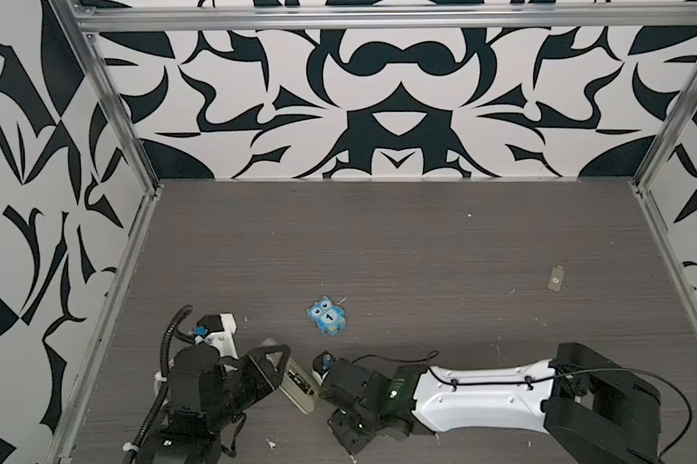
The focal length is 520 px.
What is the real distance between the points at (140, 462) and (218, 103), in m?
0.750
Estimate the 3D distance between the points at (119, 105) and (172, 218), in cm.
27.2
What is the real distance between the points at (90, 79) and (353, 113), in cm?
52.3
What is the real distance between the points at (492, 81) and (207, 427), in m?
0.838
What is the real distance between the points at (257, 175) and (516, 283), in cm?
65.5
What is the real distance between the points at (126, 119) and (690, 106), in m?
1.199
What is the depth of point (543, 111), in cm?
114.3
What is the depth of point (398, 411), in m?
0.621
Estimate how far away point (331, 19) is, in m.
0.937
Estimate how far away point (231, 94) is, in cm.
109.3
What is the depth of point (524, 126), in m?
1.171
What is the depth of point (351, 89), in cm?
109.2
